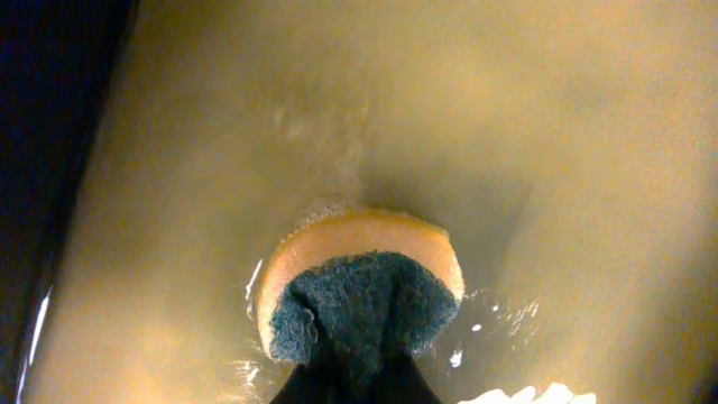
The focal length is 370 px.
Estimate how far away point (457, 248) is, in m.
0.091
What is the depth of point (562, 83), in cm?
8.4
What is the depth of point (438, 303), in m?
0.082
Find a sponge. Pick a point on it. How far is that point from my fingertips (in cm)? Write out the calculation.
Where the fingertips would meet: at (356, 331), depth ≈ 9.5 cm
Sponge: at (362, 286), depth ≈ 7.8 cm
Ahead = object depth − fingertip depth = 7.8 − 9.5 = -1.7 cm
Right of the fingertips ≈ 0.2 cm
Down from the fingertips ≈ -1.6 cm
Distance = √(ahead² + right² + down²) = √((-1.7)² + 0.2² + (-1.6)²) = 2.3 cm
